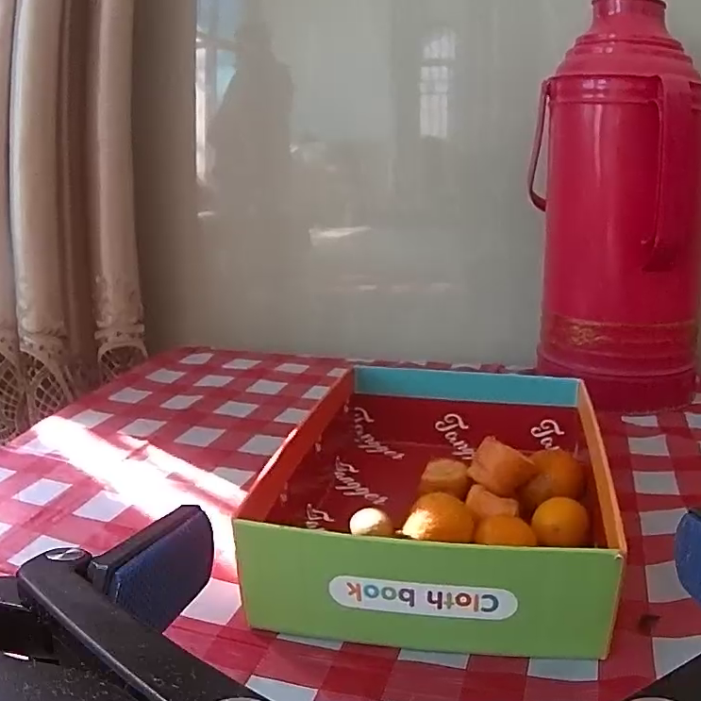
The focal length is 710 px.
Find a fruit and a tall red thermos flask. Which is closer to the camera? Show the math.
Fruit: pixel (439, 518), depth ≈ 33.5 cm
Tall red thermos flask: pixel (623, 118), depth ≈ 52.5 cm
Comparison: 33.5 < 52.5
Closer to the camera: fruit
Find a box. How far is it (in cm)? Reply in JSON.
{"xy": [308, 578], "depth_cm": 27.9}
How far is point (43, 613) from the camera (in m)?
0.08
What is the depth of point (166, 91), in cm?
74.9
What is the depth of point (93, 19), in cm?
65.2
